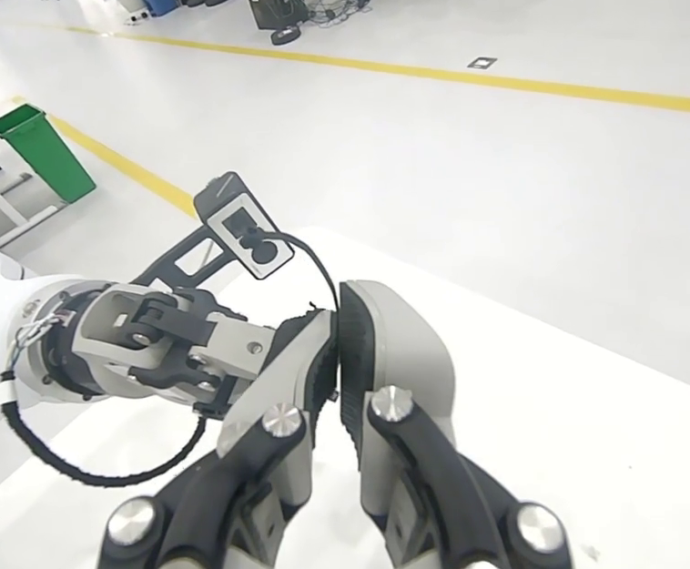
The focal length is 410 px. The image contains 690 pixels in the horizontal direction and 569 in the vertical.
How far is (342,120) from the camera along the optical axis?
7.699 feet

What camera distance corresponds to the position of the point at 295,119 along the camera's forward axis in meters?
2.496

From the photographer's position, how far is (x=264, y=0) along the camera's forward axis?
11.534 feet

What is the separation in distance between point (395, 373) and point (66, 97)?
16.263 ft

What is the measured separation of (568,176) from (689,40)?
43.02 inches

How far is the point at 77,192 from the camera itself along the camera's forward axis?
2.465 m

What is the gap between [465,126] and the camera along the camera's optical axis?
200.8 cm

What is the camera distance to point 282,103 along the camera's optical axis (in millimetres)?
2695

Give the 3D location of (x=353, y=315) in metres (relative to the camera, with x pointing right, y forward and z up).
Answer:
(0.002, 0.119, -0.010)

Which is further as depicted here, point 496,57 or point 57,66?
point 57,66

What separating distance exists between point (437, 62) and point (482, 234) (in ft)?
4.966

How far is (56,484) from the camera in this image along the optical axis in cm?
44.9

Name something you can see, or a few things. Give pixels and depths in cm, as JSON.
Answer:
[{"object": "green bin", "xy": [42, 148], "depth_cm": 225.5}]

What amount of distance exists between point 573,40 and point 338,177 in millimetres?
1493

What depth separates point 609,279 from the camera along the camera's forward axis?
4.145 ft

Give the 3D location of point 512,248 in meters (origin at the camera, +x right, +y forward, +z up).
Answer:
(0.582, 1.439, 0.117)

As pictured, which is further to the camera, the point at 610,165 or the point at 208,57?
the point at 208,57

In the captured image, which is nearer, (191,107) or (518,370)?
(518,370)
